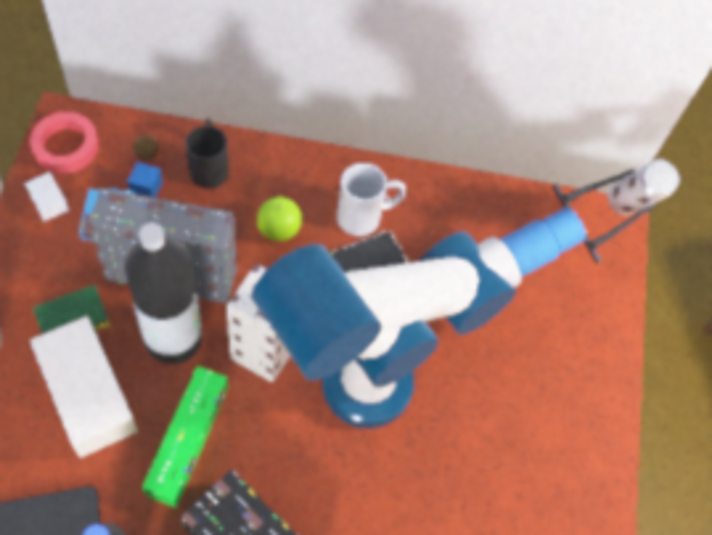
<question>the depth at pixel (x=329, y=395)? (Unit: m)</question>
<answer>1.32 metres.</answer>
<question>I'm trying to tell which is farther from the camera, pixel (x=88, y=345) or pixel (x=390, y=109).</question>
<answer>Pixel (x=390, y=109).</answer>
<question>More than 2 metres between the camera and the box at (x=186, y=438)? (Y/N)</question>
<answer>N.</answer>
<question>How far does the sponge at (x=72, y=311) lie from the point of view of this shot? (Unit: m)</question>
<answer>1.36 metres.</answer>
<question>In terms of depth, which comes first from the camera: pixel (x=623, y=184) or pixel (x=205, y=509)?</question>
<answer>Pixel (x=205, y=509).</answer>
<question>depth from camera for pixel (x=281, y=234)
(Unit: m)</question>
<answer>1.44 metres.</answer>
